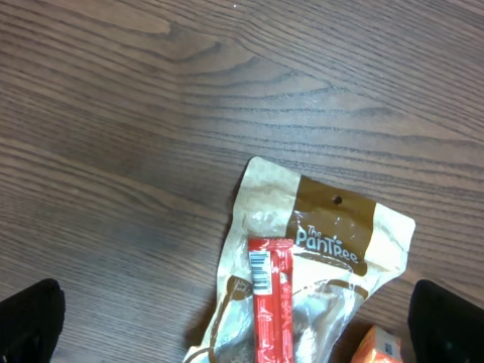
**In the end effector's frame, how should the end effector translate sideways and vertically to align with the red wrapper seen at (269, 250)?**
1.1 in to the right and 3.2 in down

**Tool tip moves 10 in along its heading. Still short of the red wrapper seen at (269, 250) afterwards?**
No

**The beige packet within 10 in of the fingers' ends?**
Yes

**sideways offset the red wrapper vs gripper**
1.1 in to the right

